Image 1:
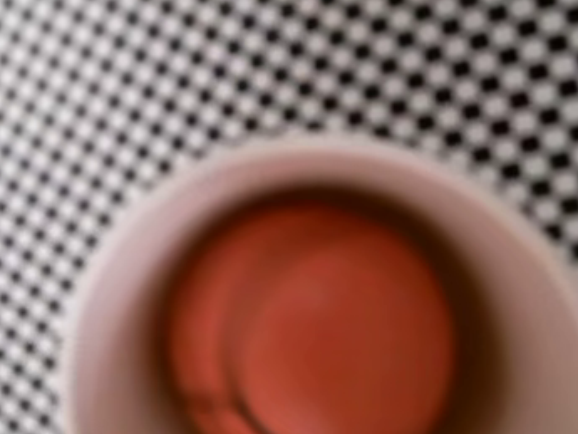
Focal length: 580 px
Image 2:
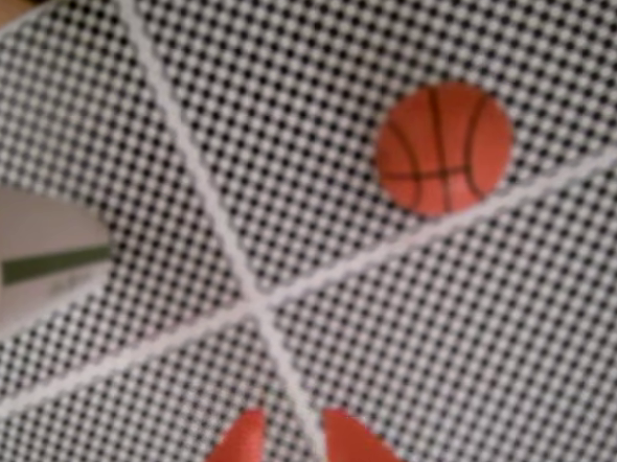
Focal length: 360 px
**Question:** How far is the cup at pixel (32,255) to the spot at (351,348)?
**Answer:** 173 mm.

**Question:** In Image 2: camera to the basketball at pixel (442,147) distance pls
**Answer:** 151 mm.

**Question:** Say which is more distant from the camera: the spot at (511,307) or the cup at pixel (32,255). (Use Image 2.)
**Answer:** The spot at (511,307).

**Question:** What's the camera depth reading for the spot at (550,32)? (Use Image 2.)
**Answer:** 201 mm.

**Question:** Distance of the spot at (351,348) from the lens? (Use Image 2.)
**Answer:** 227 mm.

